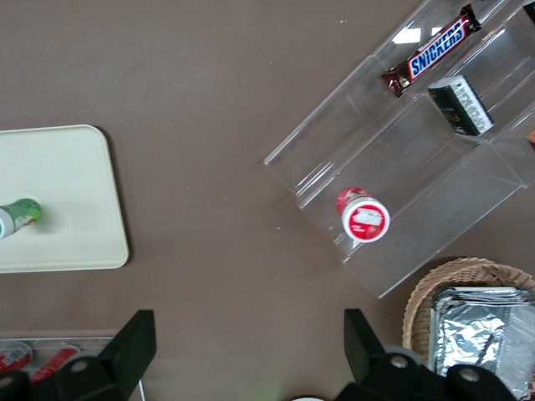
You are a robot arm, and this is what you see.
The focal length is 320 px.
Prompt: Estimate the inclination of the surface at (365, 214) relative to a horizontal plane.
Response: 3°

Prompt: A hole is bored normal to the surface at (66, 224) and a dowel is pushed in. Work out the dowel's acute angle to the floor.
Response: 90°

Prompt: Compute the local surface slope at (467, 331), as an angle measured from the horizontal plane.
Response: 3°

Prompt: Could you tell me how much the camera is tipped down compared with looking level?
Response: 75°

